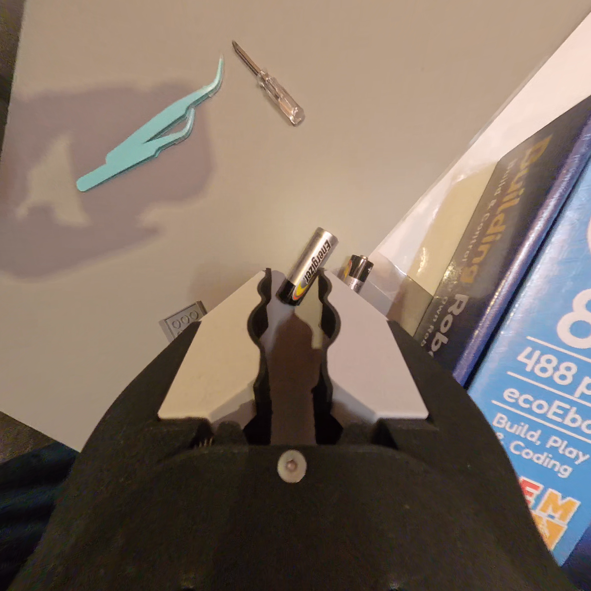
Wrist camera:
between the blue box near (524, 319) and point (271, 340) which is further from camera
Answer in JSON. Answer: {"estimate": "point (271, 340)"}
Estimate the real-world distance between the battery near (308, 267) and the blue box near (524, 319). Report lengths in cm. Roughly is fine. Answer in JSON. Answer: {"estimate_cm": 10}
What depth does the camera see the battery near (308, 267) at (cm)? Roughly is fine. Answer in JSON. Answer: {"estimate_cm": 15}
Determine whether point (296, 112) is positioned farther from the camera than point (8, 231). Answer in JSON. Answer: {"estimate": false}
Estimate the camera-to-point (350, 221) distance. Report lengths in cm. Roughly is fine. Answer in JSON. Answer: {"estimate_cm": 15}
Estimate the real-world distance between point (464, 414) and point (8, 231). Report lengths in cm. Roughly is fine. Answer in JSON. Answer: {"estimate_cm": 30}
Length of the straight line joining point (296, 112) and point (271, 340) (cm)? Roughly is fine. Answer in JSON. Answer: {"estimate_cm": 14}
